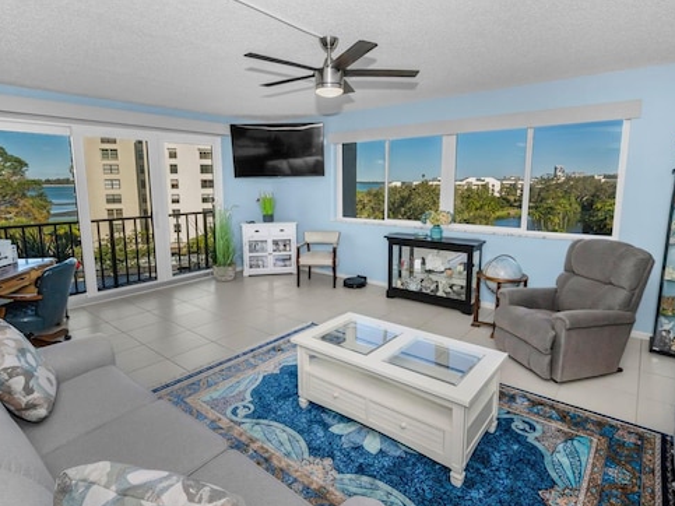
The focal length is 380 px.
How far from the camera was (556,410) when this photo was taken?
7.92 feet

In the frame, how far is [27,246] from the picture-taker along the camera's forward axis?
464 cm

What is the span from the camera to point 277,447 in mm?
2095

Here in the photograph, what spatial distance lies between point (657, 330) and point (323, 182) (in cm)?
419

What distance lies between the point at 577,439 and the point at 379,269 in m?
3.32

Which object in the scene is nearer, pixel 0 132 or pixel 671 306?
pixel 671 306

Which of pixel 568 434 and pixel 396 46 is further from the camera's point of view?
pixel 396 46

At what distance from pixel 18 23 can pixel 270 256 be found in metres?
4.01

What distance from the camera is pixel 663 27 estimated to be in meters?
2.37

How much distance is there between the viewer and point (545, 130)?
12.8 feet

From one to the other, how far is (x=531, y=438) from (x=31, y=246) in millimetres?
5656

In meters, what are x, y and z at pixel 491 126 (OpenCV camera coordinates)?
(1.66, -1.38, 4.04)

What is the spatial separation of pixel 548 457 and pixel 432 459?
630 millimetres

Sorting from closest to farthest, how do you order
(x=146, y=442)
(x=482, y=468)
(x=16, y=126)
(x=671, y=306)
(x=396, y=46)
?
(x=146, y=442)
(x=482, y=468)
(x=396, y=46)
(x=671, y=306)
(x=16, y=126)

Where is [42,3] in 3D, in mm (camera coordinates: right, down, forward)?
(-1622, -1376, 2000)

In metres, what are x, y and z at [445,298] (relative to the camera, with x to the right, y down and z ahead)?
(1.24, 0.51, 4.36)

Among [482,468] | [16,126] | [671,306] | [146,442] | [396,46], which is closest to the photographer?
[146,442]

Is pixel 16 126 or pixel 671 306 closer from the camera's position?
pixel 671 306

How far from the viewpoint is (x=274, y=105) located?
473cm

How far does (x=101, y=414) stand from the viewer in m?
1.69

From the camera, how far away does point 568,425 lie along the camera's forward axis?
227 centimetres

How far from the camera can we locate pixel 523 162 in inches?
160

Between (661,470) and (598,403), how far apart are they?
0.59m
